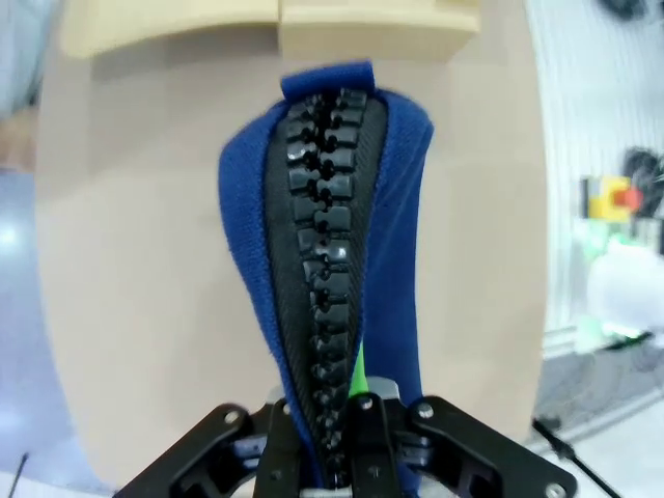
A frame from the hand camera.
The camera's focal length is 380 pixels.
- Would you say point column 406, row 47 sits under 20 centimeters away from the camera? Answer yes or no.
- No
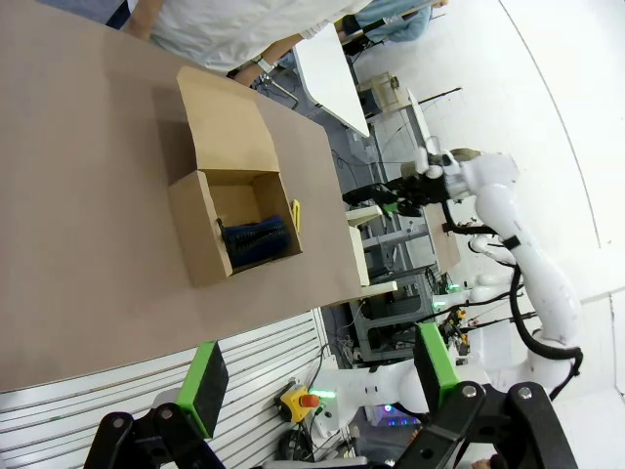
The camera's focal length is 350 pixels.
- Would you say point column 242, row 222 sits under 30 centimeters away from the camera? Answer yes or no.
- No
